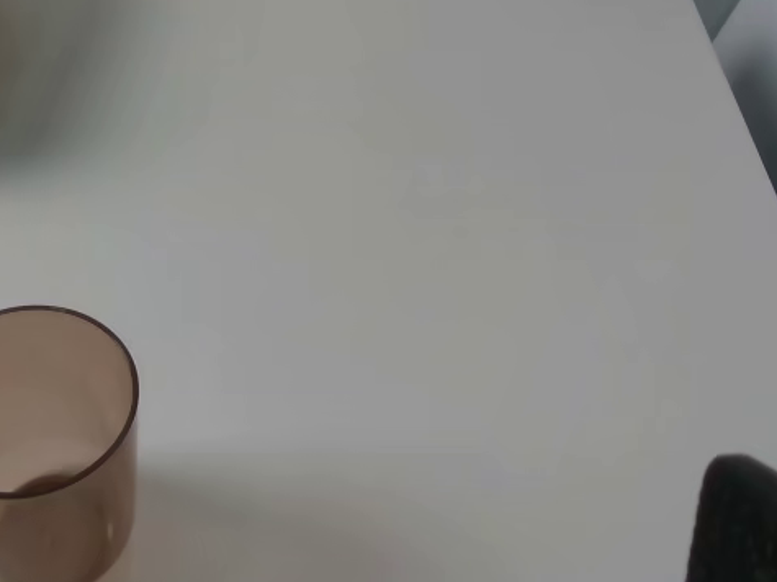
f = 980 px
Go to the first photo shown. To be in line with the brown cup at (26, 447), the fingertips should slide 98 millimeters left.
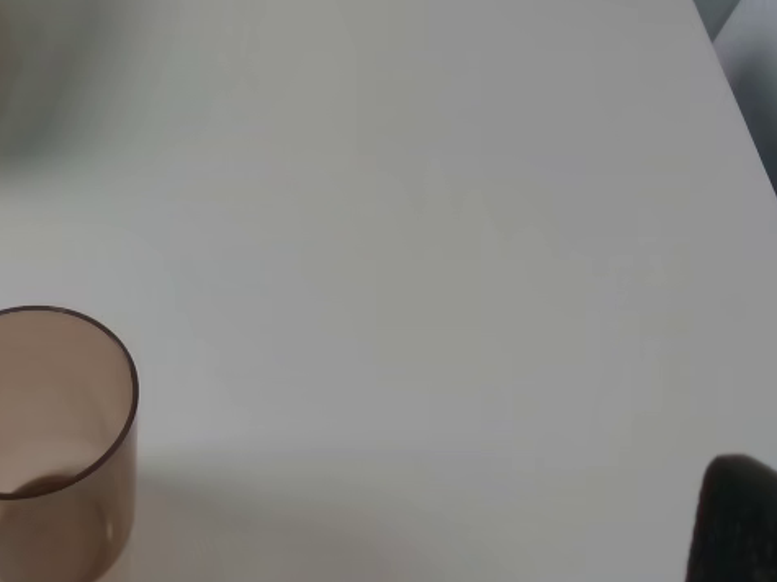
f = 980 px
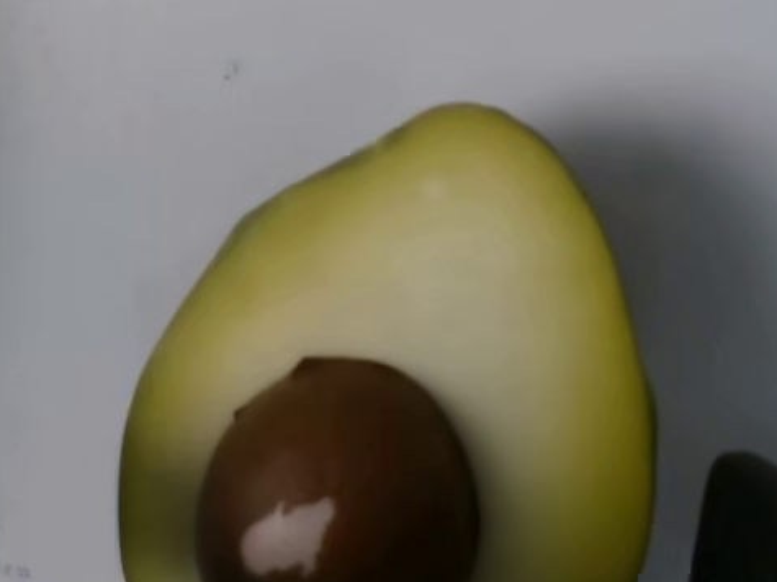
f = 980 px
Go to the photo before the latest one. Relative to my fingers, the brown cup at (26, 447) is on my left.
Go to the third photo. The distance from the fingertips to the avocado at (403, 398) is 22 millimeters.
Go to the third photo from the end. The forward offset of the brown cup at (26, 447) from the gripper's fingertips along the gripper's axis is 226 millimeters.
